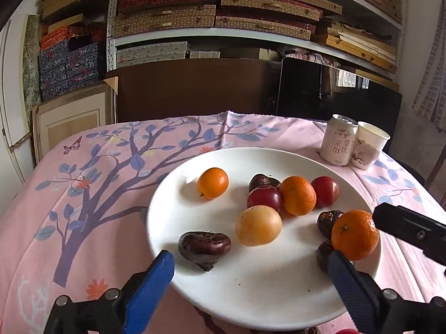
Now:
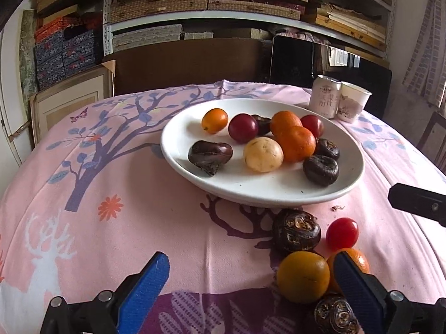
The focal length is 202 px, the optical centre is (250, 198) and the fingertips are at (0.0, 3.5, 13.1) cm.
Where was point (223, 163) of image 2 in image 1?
[218, 258]
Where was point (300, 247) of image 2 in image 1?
out of view
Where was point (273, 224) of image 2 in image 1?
out of view
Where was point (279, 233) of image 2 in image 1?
out of view
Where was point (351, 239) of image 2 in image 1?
out of view
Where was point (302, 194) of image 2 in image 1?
[307, 297]
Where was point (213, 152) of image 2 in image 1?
[206, 253]
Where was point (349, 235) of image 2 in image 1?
out of view
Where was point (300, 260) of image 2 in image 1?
out of view
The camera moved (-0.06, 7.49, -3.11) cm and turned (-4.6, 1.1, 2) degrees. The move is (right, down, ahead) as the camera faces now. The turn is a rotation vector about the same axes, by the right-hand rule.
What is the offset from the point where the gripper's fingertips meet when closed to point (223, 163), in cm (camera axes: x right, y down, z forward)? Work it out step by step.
Match in image 1: (218, 258)
Lens distortion: small
With the camera's turn undone = (218, 258) rotated by (4.6, -1.1, -2) degrees = (217, 242)
Disparity in y = 242 - 163 = 79 px
Pixels from centre = 242 - 198 = 44 px
Depth = (focal length * move down - pixels from centre * move ahead) / disparity = (202 * 7.49 - 44 * (-3.11)) / 79 = (1512.98 - (-136.84)) / 79 = 1649.82 / 79 = 20.9 cm
Right of the camera = (x - centre x) * depth / focal length = (223 - 250) * 20.9 / 202 = -2.8 cm
Down from the camera = (y - centre y) * depth / focal length = (163 - 198) * 20.9 / 202 = -3.6 cm
Offset = (right, down, depth) - fingertips = (-2.8, -3.6, 20.9) - (0.0, 3.5, 13.1) = (-2.8, -7.1, 7.8) cm
Between the fingers? no
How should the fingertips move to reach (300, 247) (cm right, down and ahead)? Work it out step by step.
Match in image 1: out of view, so can't triangulate
Depth: about 14.7 cm
Right of the camera: about 3.8 cm
Down from the camera: about 3.7 cm
Offset = (right, down, depth) - fingertips = (3.8, 3.7, 14.7) - (0.0, 3.5, 13.1) = (3.8, 0.2, 1.6) cm
Between the fingers? maybe
